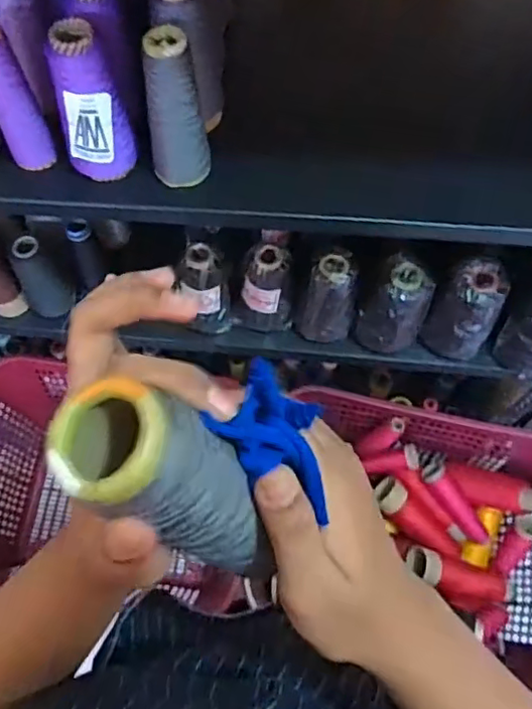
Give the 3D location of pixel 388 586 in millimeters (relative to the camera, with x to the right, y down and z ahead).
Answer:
(53, 101, 291)

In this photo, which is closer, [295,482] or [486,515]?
[295,482]

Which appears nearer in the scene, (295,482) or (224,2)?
(295,482)

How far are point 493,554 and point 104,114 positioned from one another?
1121 millimetres

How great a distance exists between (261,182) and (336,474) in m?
0.813

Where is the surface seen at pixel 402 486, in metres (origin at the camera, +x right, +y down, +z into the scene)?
(0.261, 0.247, 1.243)

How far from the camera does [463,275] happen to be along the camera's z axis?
82.1cm

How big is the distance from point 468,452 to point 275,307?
0.560 m

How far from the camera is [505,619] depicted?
123.8 cm

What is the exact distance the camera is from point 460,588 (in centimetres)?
120.2

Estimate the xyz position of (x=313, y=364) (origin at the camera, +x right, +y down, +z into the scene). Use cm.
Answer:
(9.4, 1.2, 125.2)

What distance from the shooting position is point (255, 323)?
97.1 centimetres

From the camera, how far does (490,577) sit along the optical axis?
1239mm

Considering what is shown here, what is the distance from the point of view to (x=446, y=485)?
4.023 ft

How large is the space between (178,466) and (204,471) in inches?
0.67

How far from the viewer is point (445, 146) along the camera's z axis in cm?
102.0

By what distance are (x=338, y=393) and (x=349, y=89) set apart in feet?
1.872

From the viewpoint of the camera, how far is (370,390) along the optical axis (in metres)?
1.252

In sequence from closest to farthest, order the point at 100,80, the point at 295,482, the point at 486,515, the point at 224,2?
1. the point at 295,482
2. the point at 100,80
3. the point at 224,2
4. the point at 486,515

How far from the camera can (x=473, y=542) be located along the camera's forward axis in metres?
1.279

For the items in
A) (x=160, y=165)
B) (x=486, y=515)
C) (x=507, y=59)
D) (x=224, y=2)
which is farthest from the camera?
(x=486, y=515)

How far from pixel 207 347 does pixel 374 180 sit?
1.340 ft

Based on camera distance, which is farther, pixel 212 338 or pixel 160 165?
pixel 212 338
